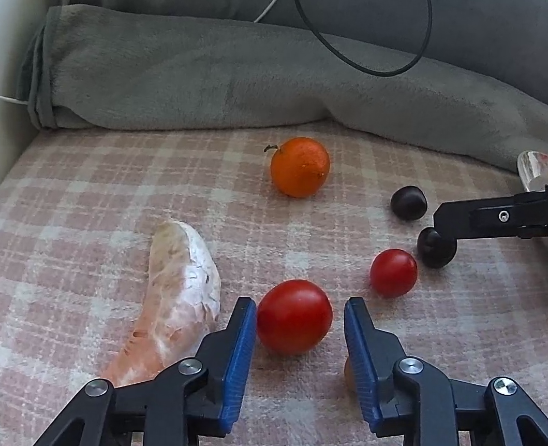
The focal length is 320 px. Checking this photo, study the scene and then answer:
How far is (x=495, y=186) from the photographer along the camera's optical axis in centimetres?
24.0

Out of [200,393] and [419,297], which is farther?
[419,297]

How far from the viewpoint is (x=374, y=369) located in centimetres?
7.6

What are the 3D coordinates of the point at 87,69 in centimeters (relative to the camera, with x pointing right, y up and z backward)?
(-14.4, 11.5, -19.0)

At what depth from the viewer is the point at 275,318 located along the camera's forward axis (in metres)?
0.121

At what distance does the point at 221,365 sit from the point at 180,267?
59 millimetres

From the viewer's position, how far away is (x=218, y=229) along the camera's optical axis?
17.2 centimetres

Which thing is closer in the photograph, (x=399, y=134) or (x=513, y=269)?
(x=513, y=269)

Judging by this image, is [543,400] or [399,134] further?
[399,134]

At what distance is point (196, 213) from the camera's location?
0.177m

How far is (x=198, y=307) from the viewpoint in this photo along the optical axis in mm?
120

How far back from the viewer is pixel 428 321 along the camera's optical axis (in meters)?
0.149

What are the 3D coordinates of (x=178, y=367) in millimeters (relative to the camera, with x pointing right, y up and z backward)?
(-27, -40, -79)

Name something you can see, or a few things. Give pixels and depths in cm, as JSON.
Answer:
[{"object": "mandarin", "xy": [299, 166], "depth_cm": 17.7}, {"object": "big tomato", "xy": [295, 316], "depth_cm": 12.0}, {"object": "rolled grey blanket", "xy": [229, 82], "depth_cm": 21.5}, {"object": "pale peel", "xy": [177, 295], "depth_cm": 11.9}]

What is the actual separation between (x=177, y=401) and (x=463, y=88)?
293 mm

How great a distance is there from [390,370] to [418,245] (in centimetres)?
11.5

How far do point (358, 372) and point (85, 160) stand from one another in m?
0.213

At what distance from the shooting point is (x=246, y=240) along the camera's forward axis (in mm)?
170
